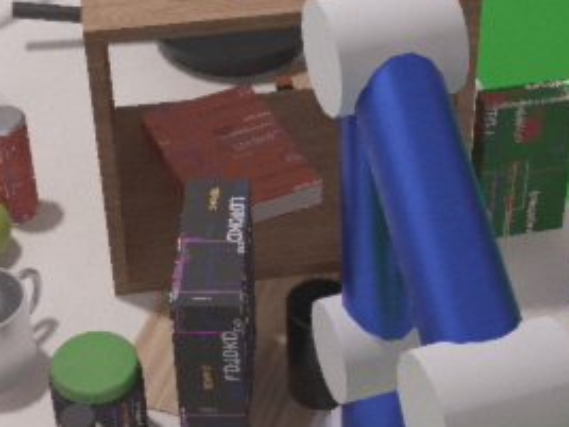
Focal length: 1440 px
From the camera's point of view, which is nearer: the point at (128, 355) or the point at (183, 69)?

point at (128, 355)

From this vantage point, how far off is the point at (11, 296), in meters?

1.44

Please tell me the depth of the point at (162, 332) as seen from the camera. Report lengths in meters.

1.47

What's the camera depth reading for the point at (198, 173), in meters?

1.59

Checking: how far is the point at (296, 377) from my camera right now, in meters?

1.38

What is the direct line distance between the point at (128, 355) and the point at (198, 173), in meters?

0.33

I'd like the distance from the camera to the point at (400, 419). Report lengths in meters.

1.25

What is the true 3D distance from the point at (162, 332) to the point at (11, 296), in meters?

0.16

